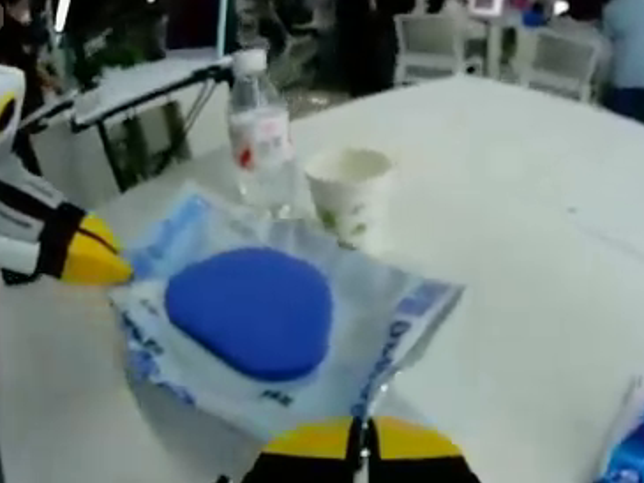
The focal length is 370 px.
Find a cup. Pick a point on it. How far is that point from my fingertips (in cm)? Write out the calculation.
Where the fingertips would meet: pixel (385, 405), depth ≈ 12.8 cm
Cup: pixel (341, 168), depth ≈ 33.0 cm
Ahead = object depth − fingertip depth = 33.0 − 12.8 = 20.2 cm
Right of the fingertips ≈ -2.3 cm
Down from the fingertips ≈ -13.1 cm
Distance = √(ahead² + right² + down²) = √(20.2² + (-2.3)² + (-13.1)²) = 24.2 cm
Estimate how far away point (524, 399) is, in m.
0.210
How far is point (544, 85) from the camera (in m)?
2.043
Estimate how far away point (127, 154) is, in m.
1.700
